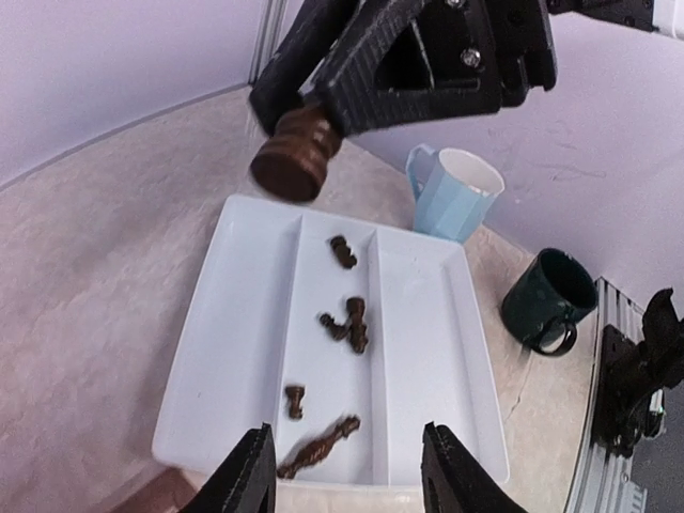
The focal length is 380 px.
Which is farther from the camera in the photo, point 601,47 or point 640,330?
point 640,330

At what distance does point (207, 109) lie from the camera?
547 mm

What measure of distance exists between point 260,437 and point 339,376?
0.762ft

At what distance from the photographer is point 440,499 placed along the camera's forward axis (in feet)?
0.245

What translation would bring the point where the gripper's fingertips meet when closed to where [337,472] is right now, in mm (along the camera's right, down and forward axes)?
(-6, 111, 158)

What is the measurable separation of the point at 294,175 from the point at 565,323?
0.369 meters

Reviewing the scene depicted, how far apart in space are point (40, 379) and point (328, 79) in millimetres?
314

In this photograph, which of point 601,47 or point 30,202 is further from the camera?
point 601,47

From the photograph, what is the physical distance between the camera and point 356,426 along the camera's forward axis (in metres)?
0.274

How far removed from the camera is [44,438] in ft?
0.647

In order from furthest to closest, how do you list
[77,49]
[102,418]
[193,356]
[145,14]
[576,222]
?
[576,222]
[145,14]
[77,49]
[193,356]
[102,418]

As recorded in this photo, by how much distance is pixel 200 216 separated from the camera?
15.41 inches

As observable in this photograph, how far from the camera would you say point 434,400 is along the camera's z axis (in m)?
0.316

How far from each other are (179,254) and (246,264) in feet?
0.227

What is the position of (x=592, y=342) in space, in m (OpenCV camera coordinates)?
(0.339, 0.116, 0.429)

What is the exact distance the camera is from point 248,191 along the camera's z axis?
439 millimetres

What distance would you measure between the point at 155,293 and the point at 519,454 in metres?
0.372

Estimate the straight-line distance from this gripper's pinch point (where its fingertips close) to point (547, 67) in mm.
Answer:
146

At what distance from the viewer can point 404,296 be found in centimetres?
39.1

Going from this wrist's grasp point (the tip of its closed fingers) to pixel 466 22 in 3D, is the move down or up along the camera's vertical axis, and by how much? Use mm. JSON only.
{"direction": "up", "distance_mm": 125}

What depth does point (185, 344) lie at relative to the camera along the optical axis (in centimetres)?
28.2

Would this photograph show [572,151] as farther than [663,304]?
Yes

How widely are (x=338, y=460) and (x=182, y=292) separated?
0.653ft

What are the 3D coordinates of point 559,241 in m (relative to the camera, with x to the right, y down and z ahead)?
(0.356, -0.026, 0.553)

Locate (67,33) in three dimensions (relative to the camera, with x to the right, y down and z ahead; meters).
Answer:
(-0.339, -0.274, 0.319)

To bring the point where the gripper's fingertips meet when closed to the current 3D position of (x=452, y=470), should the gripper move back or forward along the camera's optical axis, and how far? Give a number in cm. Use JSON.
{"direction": "back", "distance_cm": 2.6}

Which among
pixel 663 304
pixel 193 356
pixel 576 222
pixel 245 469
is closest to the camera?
pixel 245 469
